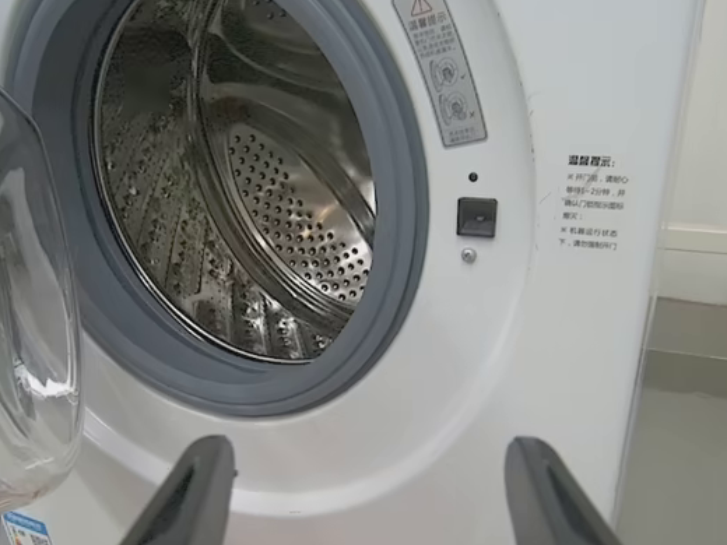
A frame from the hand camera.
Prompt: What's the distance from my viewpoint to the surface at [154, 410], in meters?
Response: approx. 0.56 m

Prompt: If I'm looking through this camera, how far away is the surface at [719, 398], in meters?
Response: approx. 1.15 m

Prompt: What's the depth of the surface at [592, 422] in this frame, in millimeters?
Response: approx. 388 mm

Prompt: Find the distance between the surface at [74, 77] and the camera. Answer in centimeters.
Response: approx. 54 cm

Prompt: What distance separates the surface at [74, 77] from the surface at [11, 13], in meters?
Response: approx. 0.06 m

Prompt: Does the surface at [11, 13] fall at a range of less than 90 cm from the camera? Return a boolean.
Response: true

